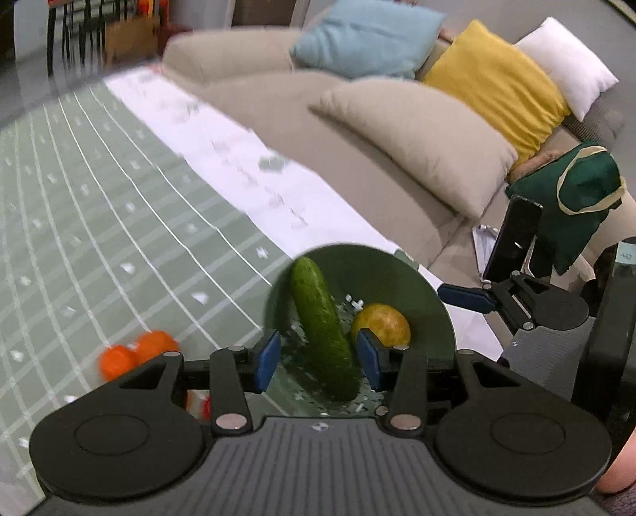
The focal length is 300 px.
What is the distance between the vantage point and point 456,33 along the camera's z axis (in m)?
0.752

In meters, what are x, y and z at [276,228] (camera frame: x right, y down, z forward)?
(-0.059, -0.052, 0.408)

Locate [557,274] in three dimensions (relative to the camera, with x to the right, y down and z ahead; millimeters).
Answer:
(590, 24, 562)

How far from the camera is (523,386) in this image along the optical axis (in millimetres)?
62

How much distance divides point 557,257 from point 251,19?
3.537 meters

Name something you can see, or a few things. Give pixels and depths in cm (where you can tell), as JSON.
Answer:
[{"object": "beige sofa", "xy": [324, 149], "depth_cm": 55.5}, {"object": "green plate", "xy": [394, 274], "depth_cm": 32.8}, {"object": "cucumber", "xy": [322, 330], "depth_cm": 27.2}, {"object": "yellow round fruit", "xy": [384, 324], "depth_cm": 29.3}, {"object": "green bag", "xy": [576, 199]}, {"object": "white cloth strip", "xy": [239, 167], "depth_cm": 46.4}]

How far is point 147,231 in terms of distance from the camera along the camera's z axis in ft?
1.141

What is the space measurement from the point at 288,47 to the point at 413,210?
801 millimetres

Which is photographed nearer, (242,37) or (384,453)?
(384,453)

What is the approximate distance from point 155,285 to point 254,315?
0.413 feet

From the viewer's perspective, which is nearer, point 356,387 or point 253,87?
point 356,387

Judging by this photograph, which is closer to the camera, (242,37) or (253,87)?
(253,87)

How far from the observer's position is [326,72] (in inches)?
33.77

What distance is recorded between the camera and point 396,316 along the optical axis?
30.1 centimetres

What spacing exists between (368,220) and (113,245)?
38.5cm

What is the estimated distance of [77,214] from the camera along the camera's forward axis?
0.327 metres

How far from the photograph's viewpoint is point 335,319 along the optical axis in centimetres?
27.8

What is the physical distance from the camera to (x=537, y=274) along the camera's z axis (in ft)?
1.630
